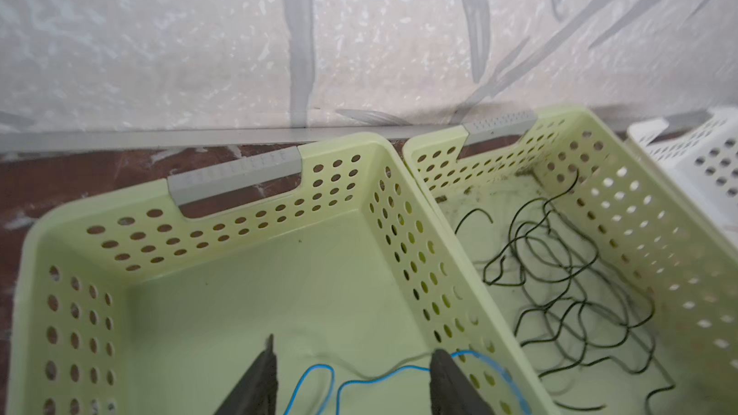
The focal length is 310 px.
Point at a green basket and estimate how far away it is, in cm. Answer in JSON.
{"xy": [152, 298], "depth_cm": 21.4}
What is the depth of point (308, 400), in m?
0.200
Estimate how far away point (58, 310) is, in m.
0.151
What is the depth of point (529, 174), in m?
0.347
